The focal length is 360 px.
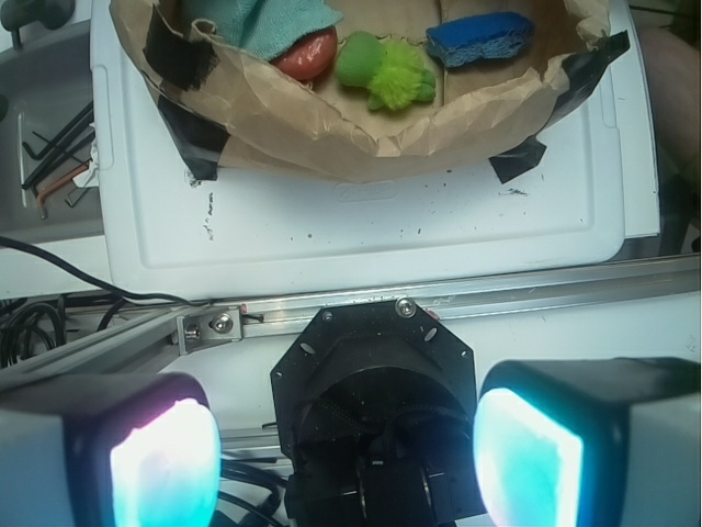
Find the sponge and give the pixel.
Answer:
(482, 38)

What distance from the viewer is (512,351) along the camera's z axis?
0.26m

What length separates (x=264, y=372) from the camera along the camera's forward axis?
28.3cm

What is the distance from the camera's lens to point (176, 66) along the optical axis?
152 mm

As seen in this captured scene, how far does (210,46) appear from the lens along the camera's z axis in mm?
140

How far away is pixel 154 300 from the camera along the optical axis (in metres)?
0.28

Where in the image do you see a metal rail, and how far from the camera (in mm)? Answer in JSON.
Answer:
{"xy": [439, 302], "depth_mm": 259}

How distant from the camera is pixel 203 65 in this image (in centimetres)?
14.7

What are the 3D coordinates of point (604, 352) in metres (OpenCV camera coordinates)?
(0.201, 0.062, 0.255)

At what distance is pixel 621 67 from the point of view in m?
0.25

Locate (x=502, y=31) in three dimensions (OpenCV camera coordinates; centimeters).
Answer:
(10.9, -15.2, 22.0)

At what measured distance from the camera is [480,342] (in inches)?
10.20
